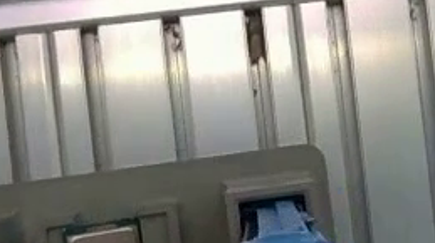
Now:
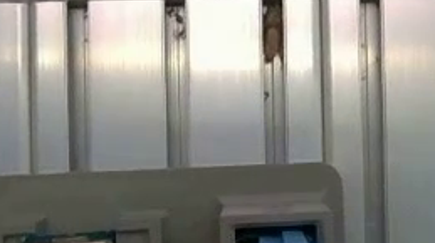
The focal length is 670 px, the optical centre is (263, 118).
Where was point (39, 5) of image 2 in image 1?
[56, 34]
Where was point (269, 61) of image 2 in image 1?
[255, 63]
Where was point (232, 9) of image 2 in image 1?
[220, 21]
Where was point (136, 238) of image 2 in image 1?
[157, 221]
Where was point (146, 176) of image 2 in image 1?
[160, 169]
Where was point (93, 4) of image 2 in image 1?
[102, 28]
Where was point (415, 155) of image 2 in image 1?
[385, 131]
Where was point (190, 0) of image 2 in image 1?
[183, 18]
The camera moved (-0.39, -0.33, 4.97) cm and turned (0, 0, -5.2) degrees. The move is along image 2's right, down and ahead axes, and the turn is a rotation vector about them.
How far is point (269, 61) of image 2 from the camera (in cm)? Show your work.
Match in image 1: (255, 63)
Lens distortion: small
With the camera's turn undone = (255, 63) rotated by (0, 0, 5.2) degrees = (260, 63)
Parallax in x = 260 - 269 = -9 px, too small to triangulate
Depth by eye ~ 27.9 cm
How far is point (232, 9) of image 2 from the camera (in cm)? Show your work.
Match in image 1: (220, 21)
Lens distortion: small
With the camera's turn undone = (220, 21) rotated by (0, 0, 5.2) degrees = (229, 18)
Parallax in y = 18 - 9 = 9 px, too small to triangulate
Depth by eye ~ 27.4 cm
